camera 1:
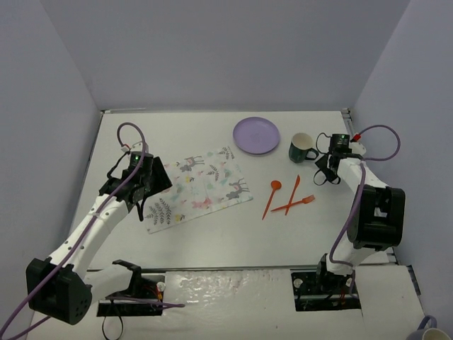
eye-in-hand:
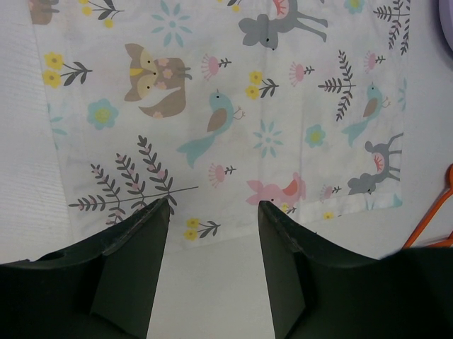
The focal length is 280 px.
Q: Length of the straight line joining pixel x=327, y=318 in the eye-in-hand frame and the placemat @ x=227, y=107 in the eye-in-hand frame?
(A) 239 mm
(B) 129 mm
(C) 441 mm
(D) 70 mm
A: (A)
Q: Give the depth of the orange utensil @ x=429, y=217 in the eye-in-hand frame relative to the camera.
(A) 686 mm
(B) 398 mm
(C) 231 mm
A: (B)
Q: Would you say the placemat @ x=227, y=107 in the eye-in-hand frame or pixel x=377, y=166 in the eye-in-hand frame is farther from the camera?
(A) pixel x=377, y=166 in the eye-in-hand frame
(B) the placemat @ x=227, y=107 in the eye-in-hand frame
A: (A)
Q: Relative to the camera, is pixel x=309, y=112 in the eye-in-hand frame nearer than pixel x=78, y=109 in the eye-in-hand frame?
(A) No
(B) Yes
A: (A)
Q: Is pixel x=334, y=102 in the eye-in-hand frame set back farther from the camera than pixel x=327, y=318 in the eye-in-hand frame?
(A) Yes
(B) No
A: (A)
